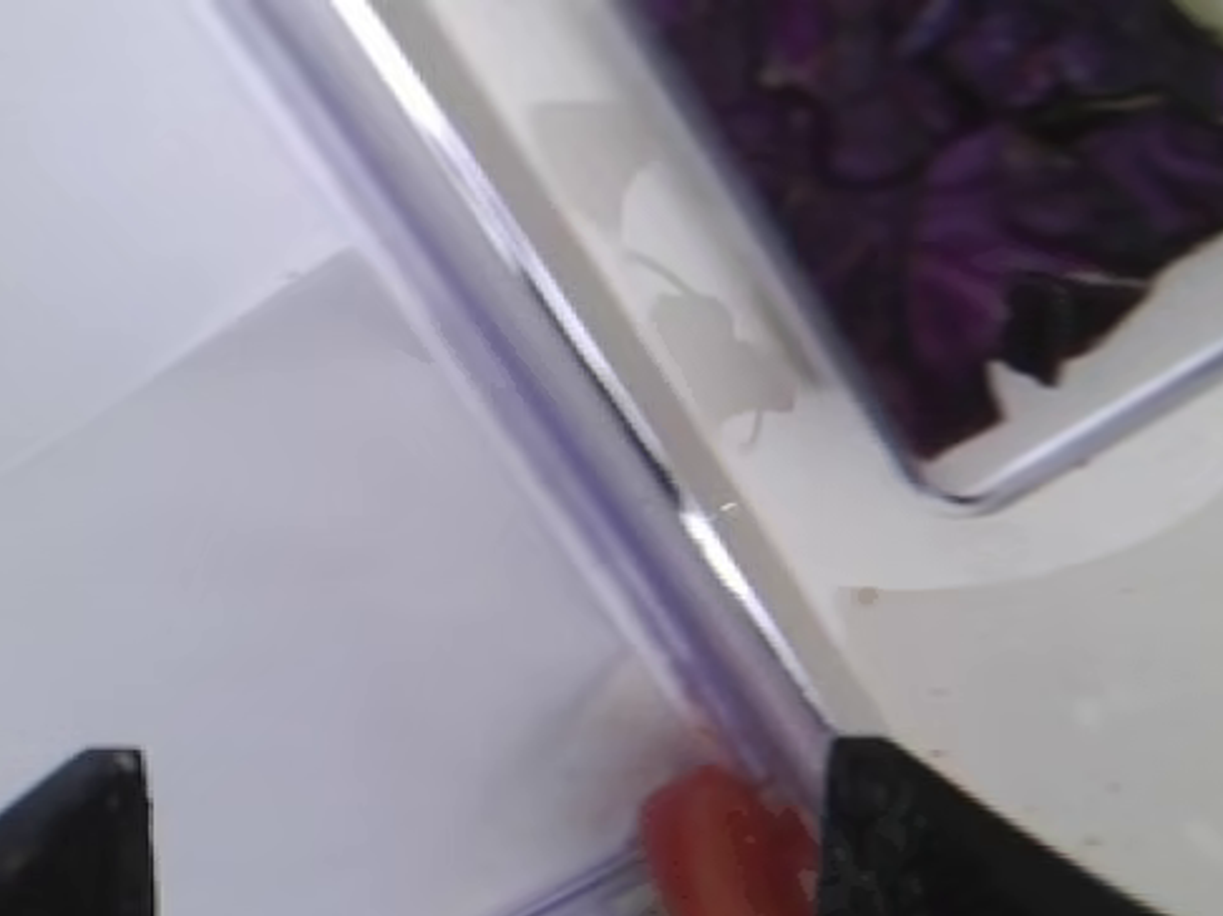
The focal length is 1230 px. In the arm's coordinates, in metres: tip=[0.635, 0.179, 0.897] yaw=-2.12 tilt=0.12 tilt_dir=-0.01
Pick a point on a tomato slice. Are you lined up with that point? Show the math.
Tomato slice: at (731, 856)
Spot straight below the gripper: (515, 531)
Offset right in the picture ≈ 0.035 m
Offset up in the picture ≈ -0.041 m
Picture right, in the arm's axes = (cos(yaw), sin(yaw)) = (cos(-2.12), sin(-2.12)) = (-0.522, -0.853)
Picture up, in the arm's axes = (-sin(yaw), cos(yaw)) = (0.853, -0.522)
Move = offset right * picture right + offset up * picture up = 0.035 * (-0.522, -0.853) + (-0.041) * (0.853, -0.522) = (-0.053, -0.008) m
Goal = tip + move = (0.635, 0.179) + (-0.053, -0.008) = (0.582, 0.171) m
Length of the move = sqrt((-0.053)^2 + (-0.008)^2) = 0.054 m
Lined up (within 0.02 m)? 0.054 >= 0.02, so no
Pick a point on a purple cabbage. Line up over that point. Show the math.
Purple cabbage: at (987, 174)
Spot straight below the gripper: (515, 531)
Offset right in the picture ≈ 0.071 m
Offset up in the picture ≈ 0.064 m
Picture right, in the arm's axes = (cos(yaw), sin(yaw)) = (cos(-2.12), sin(-2.12)) = (-0.522, -0.853)
Picture up, in the arm's axes = (-sin(yaw), cos(yaw)) = (0.853, -0.522)
Move = offset right * picture right + offset up * picture up = 0.071 * (-0.522, -0.853) + 0.064 * (0.853, -0.522) = (0.018, -0.094) m
Goal = tip + move = (0.635, 0.179) + (0.018, -0.094) = (0.653, 0.085) m
Length of the move = sqrt(0.018^2 + (-0.094)^2) = 0.096 m
Already lined up (within 0.02 m)? 0.096 >= 0.02, so no
